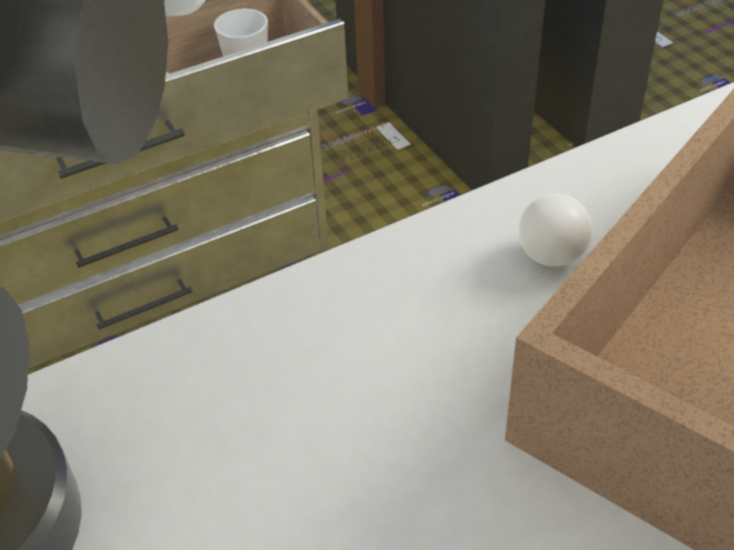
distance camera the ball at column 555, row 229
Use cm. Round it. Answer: 54
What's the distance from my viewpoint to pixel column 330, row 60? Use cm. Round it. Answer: 140
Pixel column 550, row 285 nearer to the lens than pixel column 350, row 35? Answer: Yes.
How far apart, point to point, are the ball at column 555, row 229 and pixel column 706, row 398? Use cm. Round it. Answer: 11
